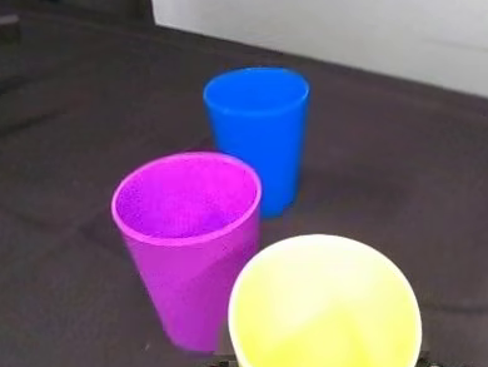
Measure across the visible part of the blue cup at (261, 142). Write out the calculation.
Physical span ≈ 5.2 cm
Edge pixels: (217, 142), (302, 142)
Span in the image = 302 - 217 = 85 px
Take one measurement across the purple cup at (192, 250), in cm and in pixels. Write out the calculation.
Physical span ≈ 5.5 cm
Edge pixels: (140, 275), (258, 221)
Span in the image = √((258 - 140)² + (275 - 221)²) = 130 px
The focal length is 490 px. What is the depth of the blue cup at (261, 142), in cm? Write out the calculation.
Distance from the camera = focal length · physical span / span in the image = 490 · 5.2 / 85 = 30.0 cm
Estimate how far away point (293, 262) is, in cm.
16.9
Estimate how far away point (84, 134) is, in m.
0.422
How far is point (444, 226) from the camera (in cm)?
31.9
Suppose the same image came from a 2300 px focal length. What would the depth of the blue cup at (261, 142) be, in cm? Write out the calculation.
Distance from the camera = focal length · physical span / span in the image = 2300 · 5.2 / 85 = 140.7 cm
